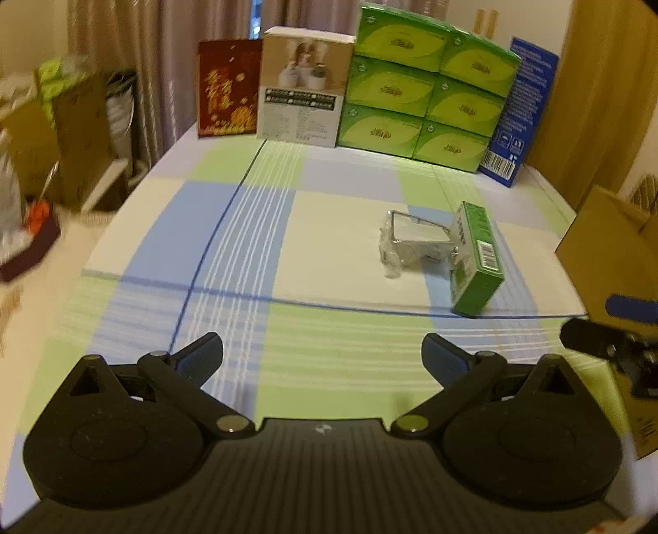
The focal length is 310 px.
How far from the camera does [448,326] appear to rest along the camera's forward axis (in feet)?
0.842

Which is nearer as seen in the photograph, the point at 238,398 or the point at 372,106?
the point at 238,398

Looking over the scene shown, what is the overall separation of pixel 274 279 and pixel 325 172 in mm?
204

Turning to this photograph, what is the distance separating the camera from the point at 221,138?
451mm

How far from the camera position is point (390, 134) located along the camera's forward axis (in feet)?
1.505

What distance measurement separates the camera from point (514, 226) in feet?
1.302

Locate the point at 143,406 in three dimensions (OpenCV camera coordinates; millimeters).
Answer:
(-43, 34, 58)

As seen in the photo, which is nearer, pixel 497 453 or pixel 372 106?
pixel 497 453

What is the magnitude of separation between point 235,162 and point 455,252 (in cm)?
30.8

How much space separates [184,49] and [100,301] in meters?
1.315

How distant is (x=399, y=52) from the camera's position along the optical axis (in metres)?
0.355

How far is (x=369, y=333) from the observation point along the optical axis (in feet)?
0.796

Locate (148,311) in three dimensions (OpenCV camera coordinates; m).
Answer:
(-0.144, 0.042, 0.222)

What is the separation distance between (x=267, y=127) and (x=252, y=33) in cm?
94.6

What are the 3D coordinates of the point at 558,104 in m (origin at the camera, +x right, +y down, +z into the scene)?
(0.551, -0.370, 0.491)

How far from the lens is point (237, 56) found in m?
0.360

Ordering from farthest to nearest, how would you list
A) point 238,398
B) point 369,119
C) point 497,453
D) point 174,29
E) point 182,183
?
point 174,29 → point 369,119 → point 182,183 → point 238,398 → point 497,453

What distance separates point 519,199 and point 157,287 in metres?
0.563

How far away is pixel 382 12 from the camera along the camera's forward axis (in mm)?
312

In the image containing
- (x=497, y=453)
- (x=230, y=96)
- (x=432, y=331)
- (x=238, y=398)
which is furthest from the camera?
(x=230, y=96)

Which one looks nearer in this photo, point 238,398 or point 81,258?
point 238,398

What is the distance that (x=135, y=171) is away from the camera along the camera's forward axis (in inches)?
49.27

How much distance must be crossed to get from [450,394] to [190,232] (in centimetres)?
28.7
